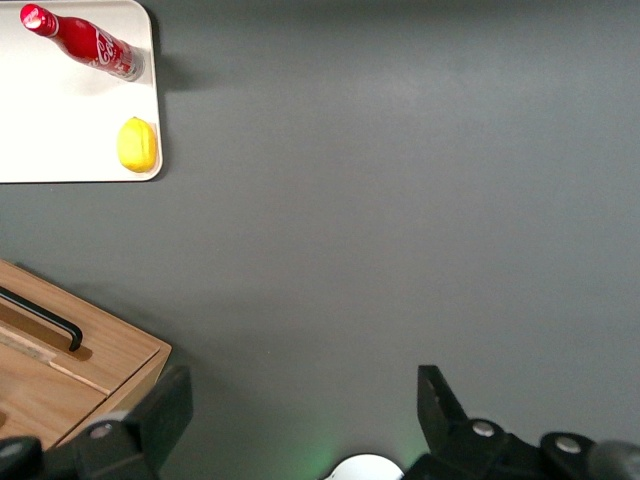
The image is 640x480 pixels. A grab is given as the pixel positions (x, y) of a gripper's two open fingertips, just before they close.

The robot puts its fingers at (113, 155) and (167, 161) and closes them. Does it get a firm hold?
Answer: Yes

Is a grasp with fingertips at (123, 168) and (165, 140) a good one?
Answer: Yes

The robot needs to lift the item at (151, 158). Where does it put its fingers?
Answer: [[114, 145], [166, 146]]

